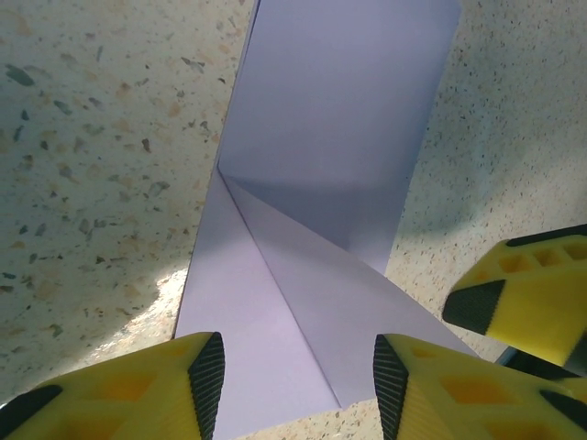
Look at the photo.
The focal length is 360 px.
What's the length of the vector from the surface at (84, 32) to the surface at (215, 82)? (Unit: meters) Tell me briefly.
distance from the surface at (84, 32) to the surface at (215, 82) is roughly 0.034m
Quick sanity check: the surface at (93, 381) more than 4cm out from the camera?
Yep
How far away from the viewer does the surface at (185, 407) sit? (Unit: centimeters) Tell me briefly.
In camera coordinates, the surface at (185, 407) has a depth of 6.6cm.
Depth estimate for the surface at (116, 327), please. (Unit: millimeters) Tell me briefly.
In camera coordinates, the surface at (116, 327) has a depth of 100mm.
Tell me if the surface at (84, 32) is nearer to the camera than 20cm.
Yep
